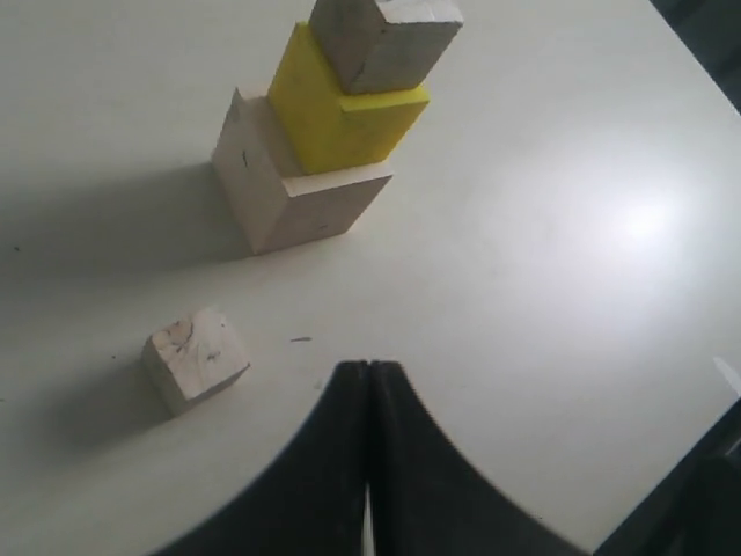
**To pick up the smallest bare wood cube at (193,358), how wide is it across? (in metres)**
Roughly 0.052 m.

